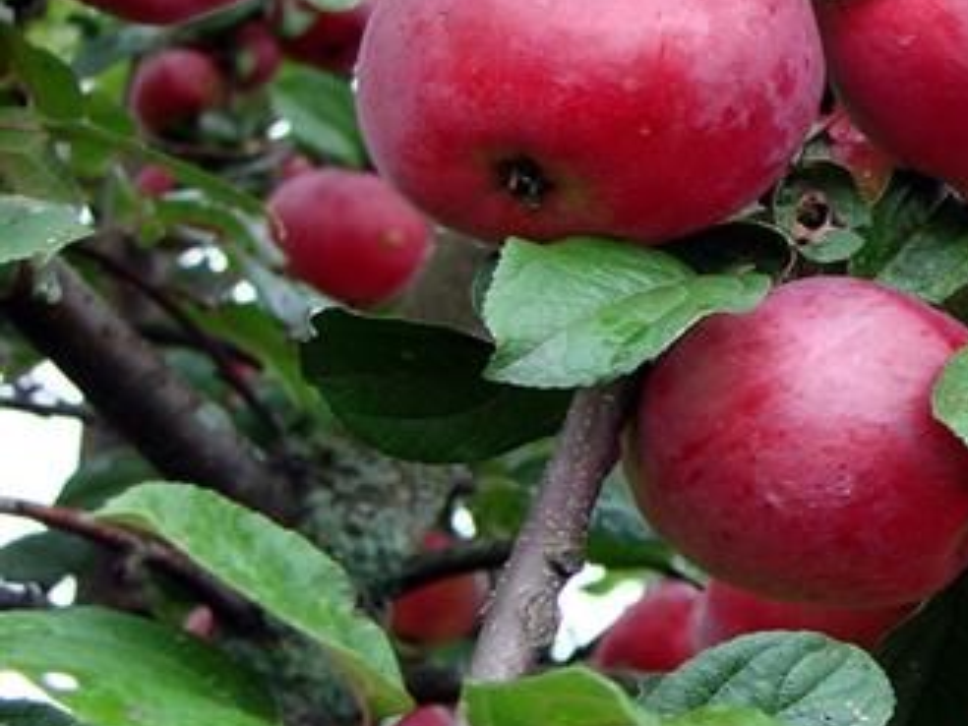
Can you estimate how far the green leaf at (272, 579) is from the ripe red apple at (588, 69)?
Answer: ~11.8 cm
